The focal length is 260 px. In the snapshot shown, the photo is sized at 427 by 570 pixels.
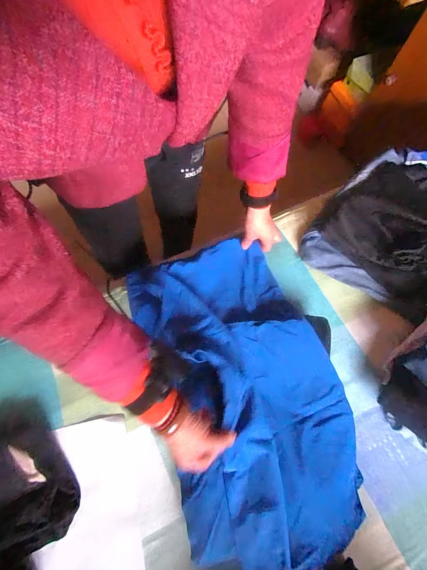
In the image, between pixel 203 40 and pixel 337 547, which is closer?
pixel 203 40

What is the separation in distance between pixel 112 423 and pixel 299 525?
0.342m

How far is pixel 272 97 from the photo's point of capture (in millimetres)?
314

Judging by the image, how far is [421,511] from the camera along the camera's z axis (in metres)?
0.459

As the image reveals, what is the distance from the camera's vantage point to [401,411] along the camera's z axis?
46.5 centimetres

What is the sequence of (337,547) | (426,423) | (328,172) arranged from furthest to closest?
1. (328,172)
2. (426,423)
3. (337,547)

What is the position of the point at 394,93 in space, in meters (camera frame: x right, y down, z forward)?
(0.686, -0.726, 0.993)

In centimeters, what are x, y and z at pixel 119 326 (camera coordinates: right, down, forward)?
(-11.1, 4.8, 30.1)

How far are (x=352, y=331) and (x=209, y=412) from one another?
327 millimetres

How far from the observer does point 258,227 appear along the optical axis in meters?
0.497

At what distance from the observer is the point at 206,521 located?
0.406 meters

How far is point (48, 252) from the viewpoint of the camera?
249 millimetres

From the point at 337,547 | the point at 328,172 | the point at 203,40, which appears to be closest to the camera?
the point at 203,40

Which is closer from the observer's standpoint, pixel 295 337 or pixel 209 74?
pixel 209 74

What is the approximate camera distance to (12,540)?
40.2 cm

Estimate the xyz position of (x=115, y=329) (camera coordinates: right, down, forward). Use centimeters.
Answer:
(-11.3, 5.1, 29.4)

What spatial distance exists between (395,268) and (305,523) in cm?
48.0

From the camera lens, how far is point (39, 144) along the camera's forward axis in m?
0.139

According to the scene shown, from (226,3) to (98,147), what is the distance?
11.0 cm

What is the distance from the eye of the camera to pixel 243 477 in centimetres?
41.6

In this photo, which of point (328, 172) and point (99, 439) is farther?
point (328, 172)

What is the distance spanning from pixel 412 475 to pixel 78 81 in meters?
0.696

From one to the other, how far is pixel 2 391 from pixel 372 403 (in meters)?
0.699
